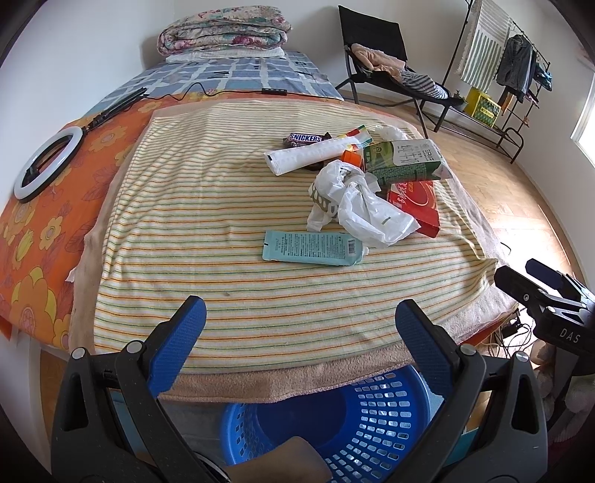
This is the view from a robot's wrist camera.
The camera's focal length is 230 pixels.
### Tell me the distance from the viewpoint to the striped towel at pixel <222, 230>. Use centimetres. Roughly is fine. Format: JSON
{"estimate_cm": 23}

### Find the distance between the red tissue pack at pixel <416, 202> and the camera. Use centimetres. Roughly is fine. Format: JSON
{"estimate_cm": 27}

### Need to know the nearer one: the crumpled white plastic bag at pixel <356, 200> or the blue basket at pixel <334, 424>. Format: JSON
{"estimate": "crumpled white plastic bag"}

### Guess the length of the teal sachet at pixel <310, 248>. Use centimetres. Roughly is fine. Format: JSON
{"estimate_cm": 11}

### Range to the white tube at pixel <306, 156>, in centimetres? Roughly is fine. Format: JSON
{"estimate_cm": 30}

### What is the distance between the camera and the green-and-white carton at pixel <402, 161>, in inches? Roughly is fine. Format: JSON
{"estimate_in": 11}

